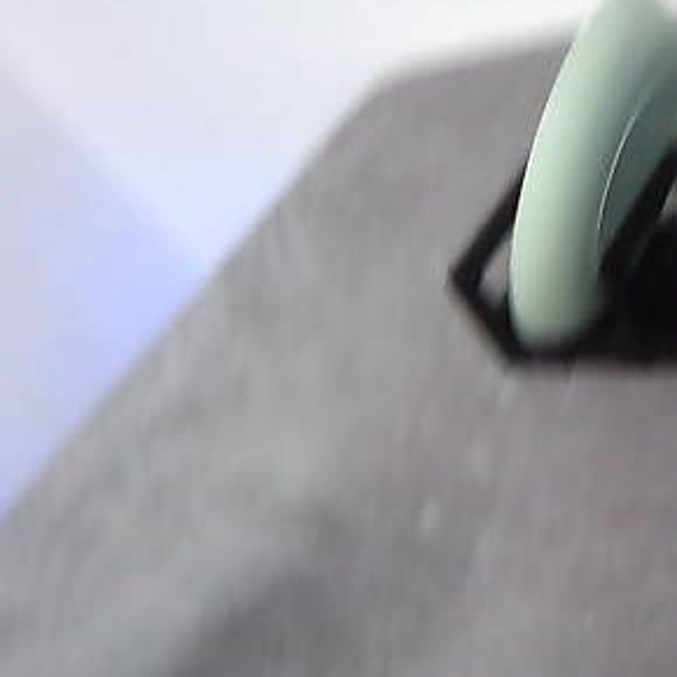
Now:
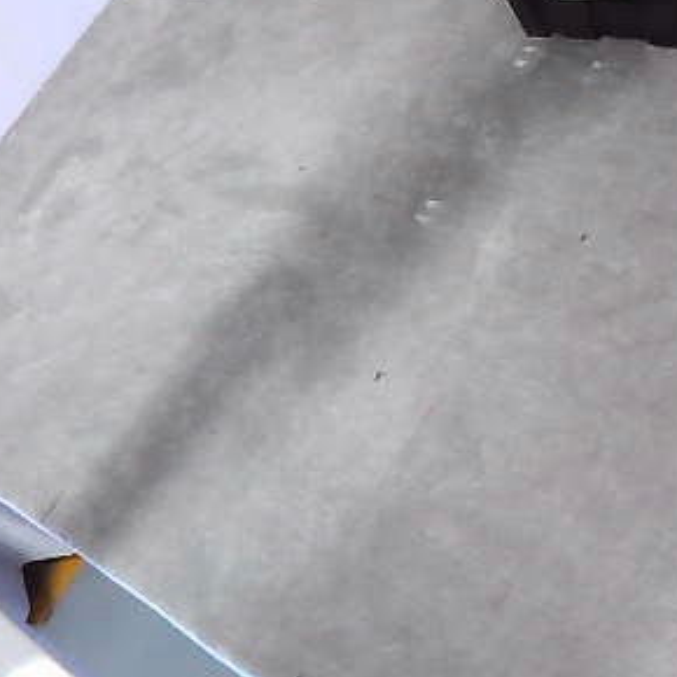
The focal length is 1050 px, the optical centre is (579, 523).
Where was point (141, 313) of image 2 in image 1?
[158, 626]
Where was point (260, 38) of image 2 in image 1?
[274, 381]
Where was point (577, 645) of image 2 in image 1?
out of view
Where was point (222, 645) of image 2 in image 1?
out of view
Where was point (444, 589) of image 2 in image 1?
out of view
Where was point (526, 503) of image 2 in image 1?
out of view
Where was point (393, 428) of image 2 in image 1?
out of view
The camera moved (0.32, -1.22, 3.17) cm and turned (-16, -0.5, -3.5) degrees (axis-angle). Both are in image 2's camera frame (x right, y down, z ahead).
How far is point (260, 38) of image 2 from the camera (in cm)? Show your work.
Match in image 1: (274, 381)
Lens distortion: small
Without the rotation = (274, 381) rotated by (16, 0.5, 3.5) degrees = (278, 43)
Disparity in x = 278 - 260 = 18 px
Pixels from centre = 278 - 579 = -301 px
Depth = (focal length * move right - pixels from centre * move ahead) / disparity = (1050 * 0.32 - (-301) * 3.17) / 18 = (336 - (-954.17)) / 18 = 1290.17 / 18 = 71.7 cm
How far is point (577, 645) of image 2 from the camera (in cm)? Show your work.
Match in image 1: out of view, so can't triangulate
Estimated depth: about 41.3 cm
